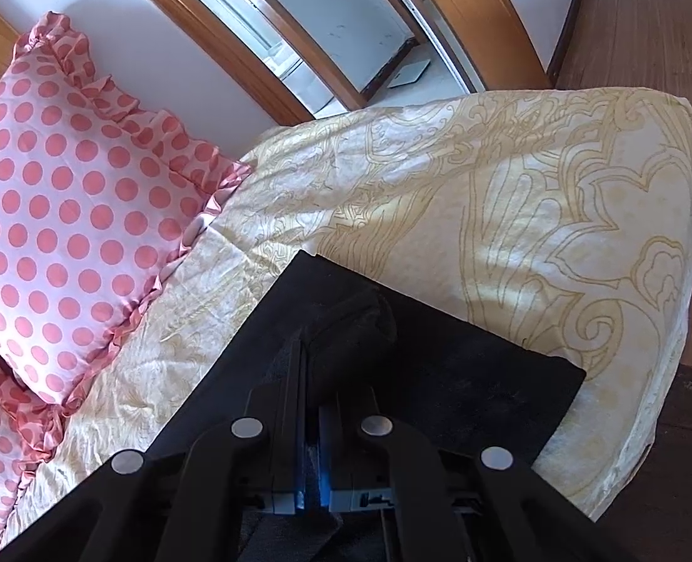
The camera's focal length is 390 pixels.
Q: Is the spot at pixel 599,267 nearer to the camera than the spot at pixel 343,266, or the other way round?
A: That would be the spot at pixel 599,267.
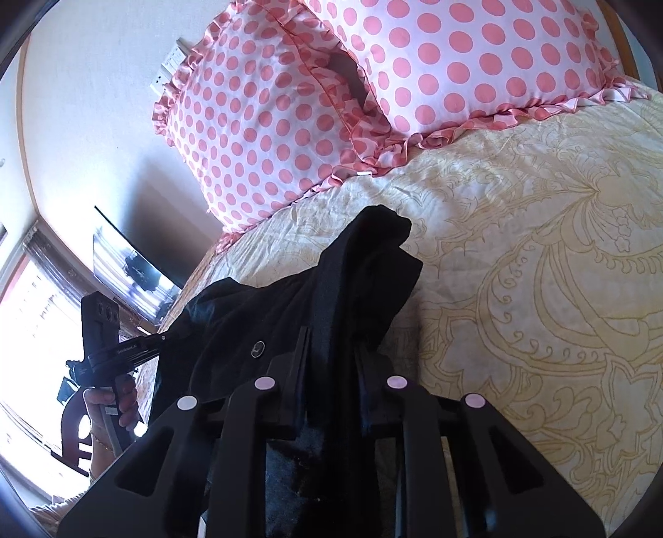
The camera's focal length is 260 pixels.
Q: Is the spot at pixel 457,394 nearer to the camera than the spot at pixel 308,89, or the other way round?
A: That would be the spot at pixel 457,394.
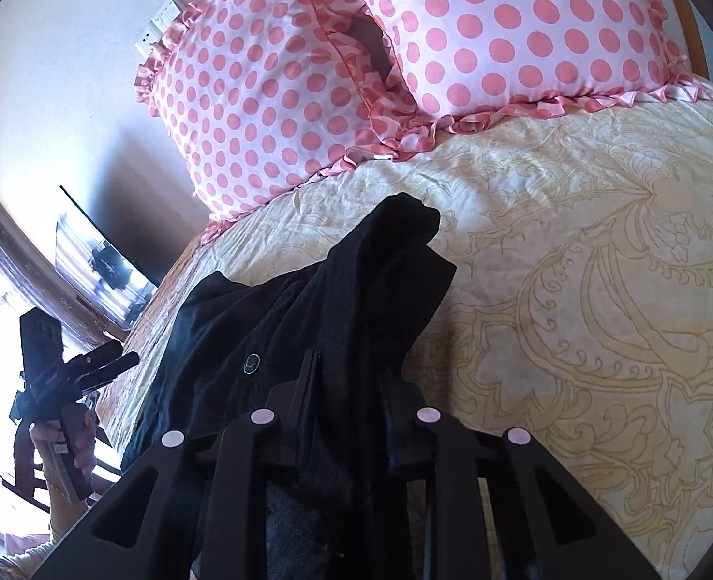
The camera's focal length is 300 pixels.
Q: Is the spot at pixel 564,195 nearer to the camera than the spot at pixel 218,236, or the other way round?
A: That would be the spot at pixel 564,195.
